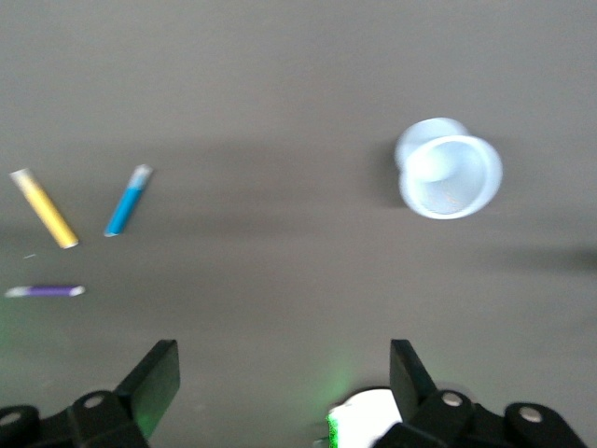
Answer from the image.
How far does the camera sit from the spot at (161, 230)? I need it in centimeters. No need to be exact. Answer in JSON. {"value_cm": 54}
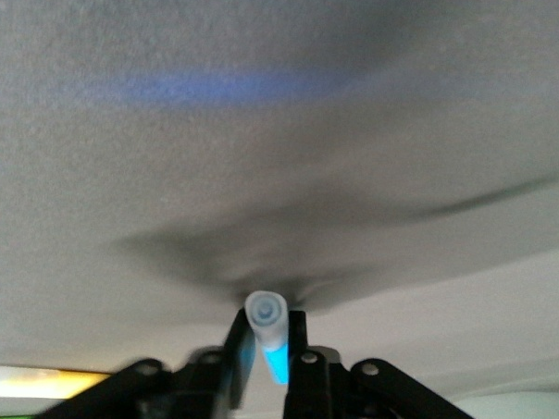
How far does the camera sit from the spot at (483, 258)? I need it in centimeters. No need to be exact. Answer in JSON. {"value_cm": 13}
